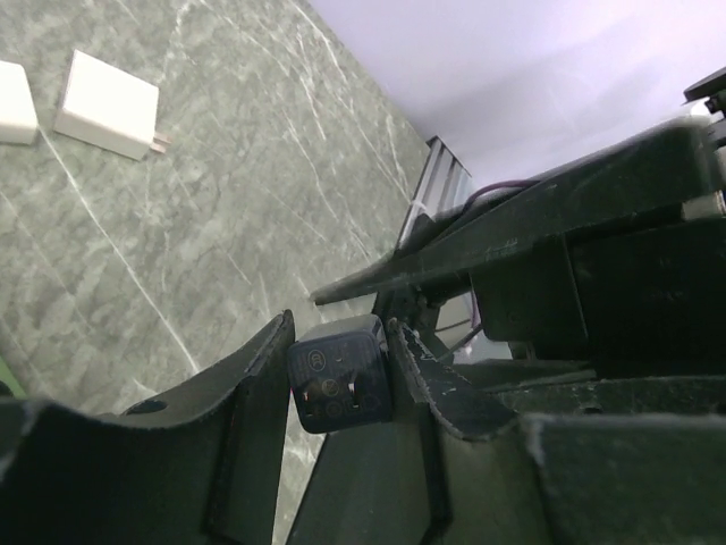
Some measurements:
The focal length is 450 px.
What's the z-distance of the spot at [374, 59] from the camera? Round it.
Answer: Around 64 centimetres
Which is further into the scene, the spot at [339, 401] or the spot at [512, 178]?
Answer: The spot at [512, 178]
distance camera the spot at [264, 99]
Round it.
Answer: Around 45 centimetres
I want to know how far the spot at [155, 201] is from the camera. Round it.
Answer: Around 33 centimetres
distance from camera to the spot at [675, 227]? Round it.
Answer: Around 12 centimetres
